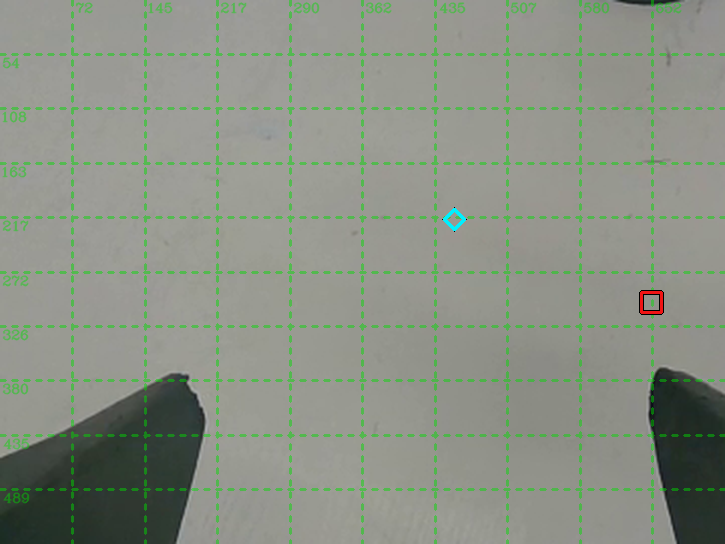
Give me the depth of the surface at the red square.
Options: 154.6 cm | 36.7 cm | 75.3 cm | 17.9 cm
36.7 cm
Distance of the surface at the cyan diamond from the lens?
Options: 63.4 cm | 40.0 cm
40.0 cm
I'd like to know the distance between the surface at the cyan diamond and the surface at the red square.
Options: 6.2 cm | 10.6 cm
10.6 cm
